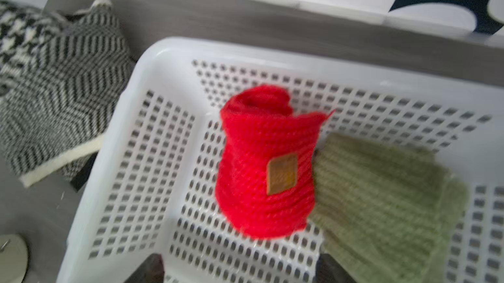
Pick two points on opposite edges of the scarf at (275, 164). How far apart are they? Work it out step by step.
Actual span: about 9.1 cm
Endpoints: (222, 154), (312, 172)
Apparent span = sqrt((312 - 222)^2 + (172 - 154)^2) = 92 px
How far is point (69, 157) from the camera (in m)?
0.28
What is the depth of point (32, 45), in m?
0.28
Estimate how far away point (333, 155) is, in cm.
21.2
